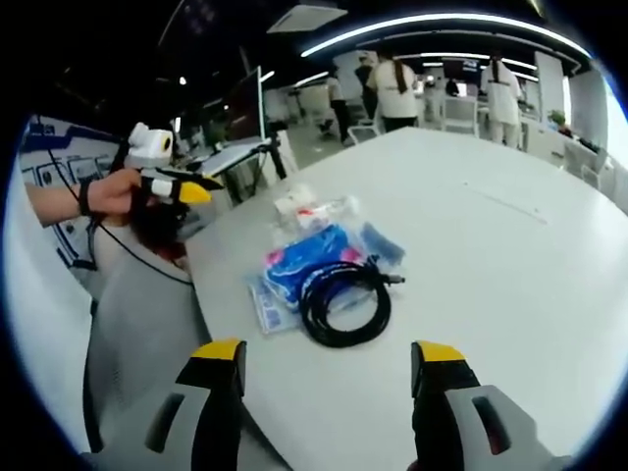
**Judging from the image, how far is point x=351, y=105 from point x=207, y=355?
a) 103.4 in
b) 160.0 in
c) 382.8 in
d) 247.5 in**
b

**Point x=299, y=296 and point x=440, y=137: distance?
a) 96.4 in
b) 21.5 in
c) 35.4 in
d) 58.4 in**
c

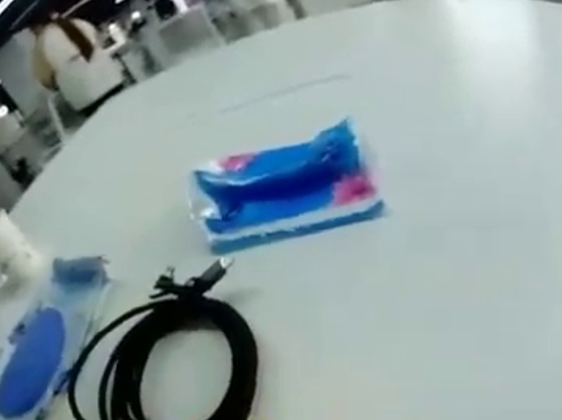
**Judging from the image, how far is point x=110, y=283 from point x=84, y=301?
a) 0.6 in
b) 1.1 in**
b

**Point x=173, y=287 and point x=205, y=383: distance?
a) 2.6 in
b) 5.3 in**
a

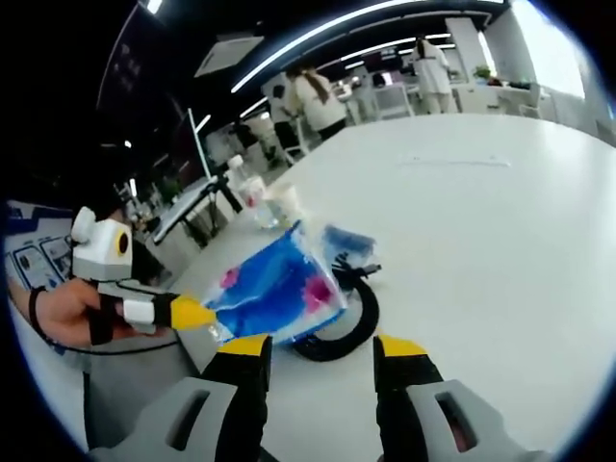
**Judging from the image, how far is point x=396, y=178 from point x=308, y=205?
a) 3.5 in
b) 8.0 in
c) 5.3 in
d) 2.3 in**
b

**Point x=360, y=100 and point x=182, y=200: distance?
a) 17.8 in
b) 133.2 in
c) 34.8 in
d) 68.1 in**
b

